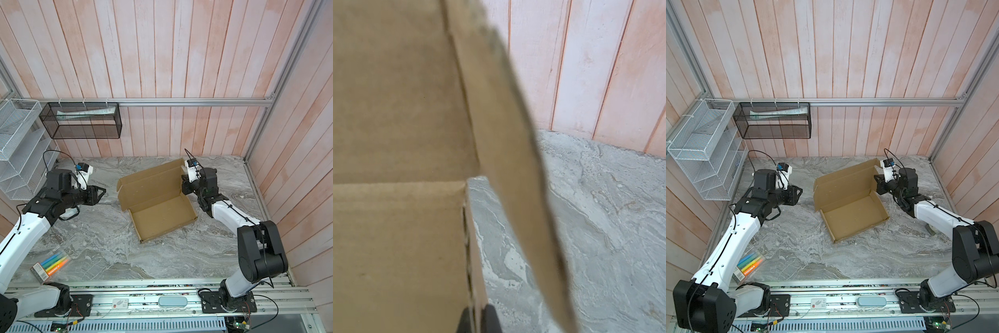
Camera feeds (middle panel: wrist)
Verify: the spot at 414,169 has smaller depth from the camera than the spot at 549,85.
=> Yes.
How far is the spot at 526,24 from me, looking through this camera?
=> Approximately 358mm.
The spot at 556,123: more than 200mm from the lens or not?
=> Yes.
Could you figure out which of the spot at 649,10 and the spot at 357,182 is farther away?
=> The spot at 649,10.
Compute the depth of the spot at 598,154 in camera coordinates.
=> Approximately 400mm.
So how far is the spot at 526,24 from the spot at 556,123?
=> Approximately 145mm.
